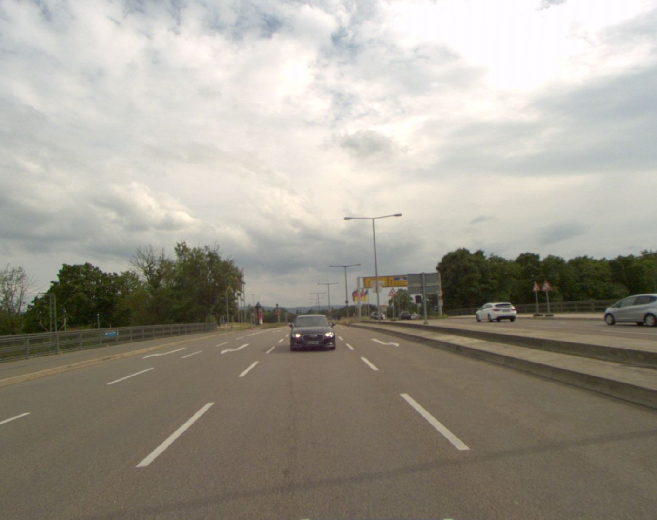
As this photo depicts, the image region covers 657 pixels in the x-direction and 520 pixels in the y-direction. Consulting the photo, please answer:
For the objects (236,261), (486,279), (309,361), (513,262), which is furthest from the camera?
(513,262)

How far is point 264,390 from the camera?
877cm

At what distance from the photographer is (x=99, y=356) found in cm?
1751

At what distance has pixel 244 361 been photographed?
1406 centimetres

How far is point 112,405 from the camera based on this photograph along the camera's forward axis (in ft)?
26.0

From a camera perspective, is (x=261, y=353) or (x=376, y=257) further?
(x=376, y=257)

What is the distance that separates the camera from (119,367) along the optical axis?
47.3 feet

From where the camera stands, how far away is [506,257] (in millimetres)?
80211

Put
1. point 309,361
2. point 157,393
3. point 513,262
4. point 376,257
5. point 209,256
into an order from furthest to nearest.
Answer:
point 513,262 > point 209,256 > point 376,257 > point 309,361 > point 157,393

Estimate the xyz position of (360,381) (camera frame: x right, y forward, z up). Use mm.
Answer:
(706, 9613, -2828)

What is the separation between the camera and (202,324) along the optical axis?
143ft

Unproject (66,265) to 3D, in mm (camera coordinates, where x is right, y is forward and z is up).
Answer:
(-44041, 68843, -924)

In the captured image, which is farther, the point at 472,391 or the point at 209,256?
the point at 209,256

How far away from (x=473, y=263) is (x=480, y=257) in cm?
219

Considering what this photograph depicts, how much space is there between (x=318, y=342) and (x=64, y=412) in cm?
1014

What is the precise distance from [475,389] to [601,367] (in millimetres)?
2771

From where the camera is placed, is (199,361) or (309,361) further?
(199,361)

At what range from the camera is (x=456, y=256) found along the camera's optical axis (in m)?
75.1

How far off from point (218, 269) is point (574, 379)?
42681 millimetres

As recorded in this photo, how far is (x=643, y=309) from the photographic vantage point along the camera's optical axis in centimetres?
2004

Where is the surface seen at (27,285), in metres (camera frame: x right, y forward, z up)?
(-50.53, 67.96, -4.30)

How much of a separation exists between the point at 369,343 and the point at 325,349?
336 centimetres

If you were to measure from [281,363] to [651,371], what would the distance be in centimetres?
907
